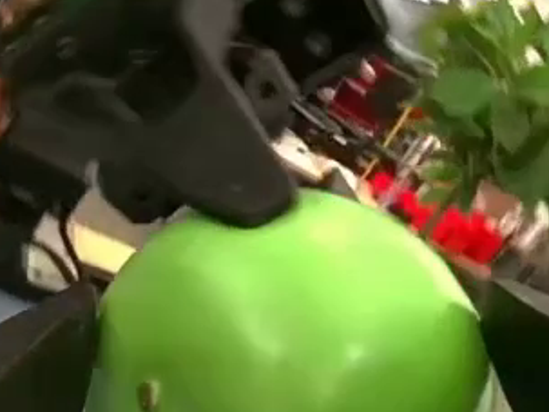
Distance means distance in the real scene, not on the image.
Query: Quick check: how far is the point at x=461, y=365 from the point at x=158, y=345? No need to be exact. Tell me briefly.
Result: roughly 5 centimeters
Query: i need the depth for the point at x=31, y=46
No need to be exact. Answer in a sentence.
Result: I'd say 12 centimeters.
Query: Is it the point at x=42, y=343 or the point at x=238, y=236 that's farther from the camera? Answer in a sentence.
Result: The point at x=238, y=236 is more distant.
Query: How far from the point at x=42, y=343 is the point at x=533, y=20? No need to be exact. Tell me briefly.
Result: approx 42 centimeters
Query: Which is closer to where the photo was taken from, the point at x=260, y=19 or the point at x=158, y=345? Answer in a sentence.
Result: The point at x=158, y=345 is closer to the camera.
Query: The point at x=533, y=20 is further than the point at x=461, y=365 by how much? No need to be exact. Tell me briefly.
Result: Something like 32 centimeters.
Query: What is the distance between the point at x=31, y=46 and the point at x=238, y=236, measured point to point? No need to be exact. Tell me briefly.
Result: roughly 6 centimeters
